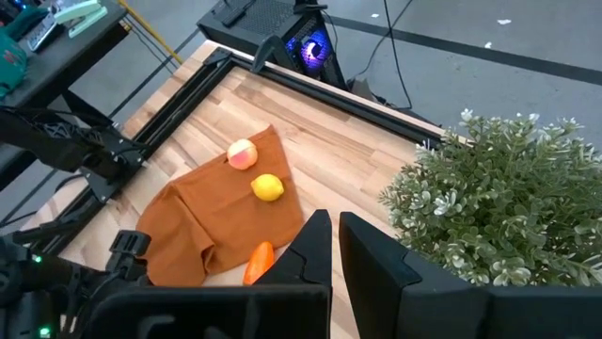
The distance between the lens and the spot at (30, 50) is 847 millimeters.
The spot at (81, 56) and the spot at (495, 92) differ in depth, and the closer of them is the spot at (81, 56).
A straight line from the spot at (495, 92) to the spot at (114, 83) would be 2931 millimeters long.
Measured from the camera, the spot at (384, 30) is 1813 millimeters away.
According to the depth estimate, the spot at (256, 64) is 658 millimeters from the camera.
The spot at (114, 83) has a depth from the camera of 2750 millimeters.
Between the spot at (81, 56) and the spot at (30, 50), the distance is 194 millimeters.
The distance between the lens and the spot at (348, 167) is 492 millimeters.
